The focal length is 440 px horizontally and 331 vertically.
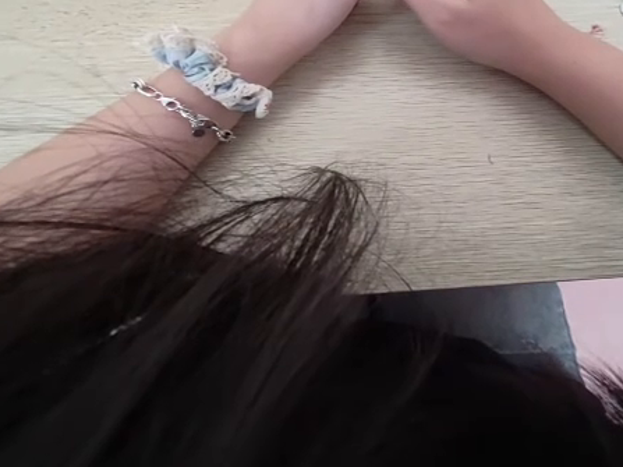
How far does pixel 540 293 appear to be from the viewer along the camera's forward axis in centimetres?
45.0

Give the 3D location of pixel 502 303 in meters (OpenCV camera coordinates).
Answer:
(0.182, 0.085, 0.440)

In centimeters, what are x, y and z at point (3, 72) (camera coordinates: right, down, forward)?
(-18.2, -12.5, 26.2)

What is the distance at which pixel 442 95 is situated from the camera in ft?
0.762

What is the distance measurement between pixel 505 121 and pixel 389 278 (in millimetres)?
130

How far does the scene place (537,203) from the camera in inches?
9.19

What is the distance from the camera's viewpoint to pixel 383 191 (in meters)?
0.240

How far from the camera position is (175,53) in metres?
0.182

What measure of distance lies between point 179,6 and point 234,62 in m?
0.105

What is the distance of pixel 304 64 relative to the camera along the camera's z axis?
240 millimetres

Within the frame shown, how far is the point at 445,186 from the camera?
237 millimetres

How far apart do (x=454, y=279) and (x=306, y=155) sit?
0.117 metres

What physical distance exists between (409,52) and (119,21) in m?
0.180

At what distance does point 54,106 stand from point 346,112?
16.8 cm

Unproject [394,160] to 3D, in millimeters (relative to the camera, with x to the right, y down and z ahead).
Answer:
(46, -52, 239)

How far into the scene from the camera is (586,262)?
234 millimetres

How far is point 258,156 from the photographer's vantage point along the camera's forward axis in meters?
0.249
